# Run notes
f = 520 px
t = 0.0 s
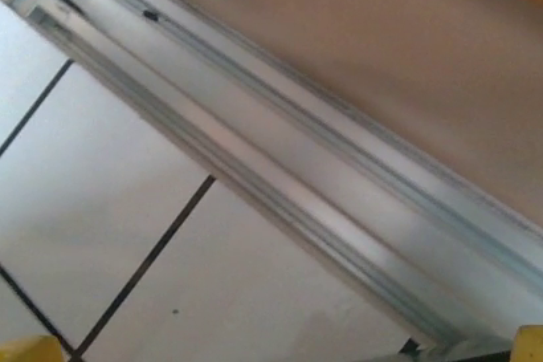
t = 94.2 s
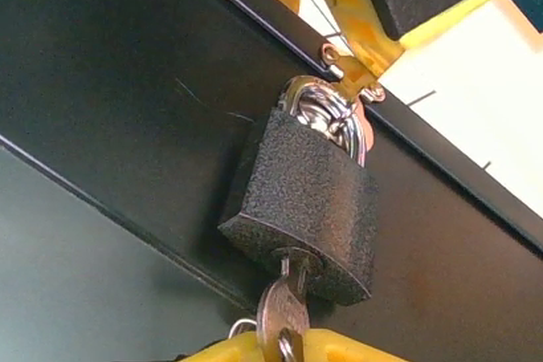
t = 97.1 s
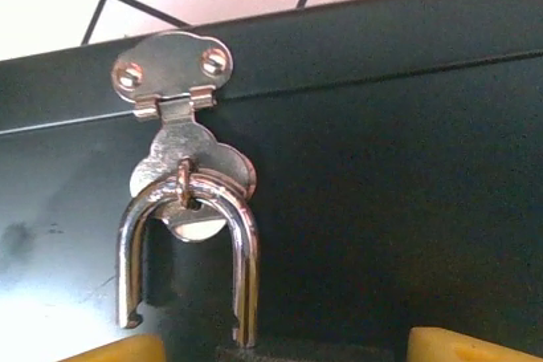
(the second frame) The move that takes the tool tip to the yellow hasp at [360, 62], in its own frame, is 0.022 m to the right, 0.033 m up and 0.075 m forward.
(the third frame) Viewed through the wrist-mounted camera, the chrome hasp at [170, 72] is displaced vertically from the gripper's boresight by 0.045 m up.
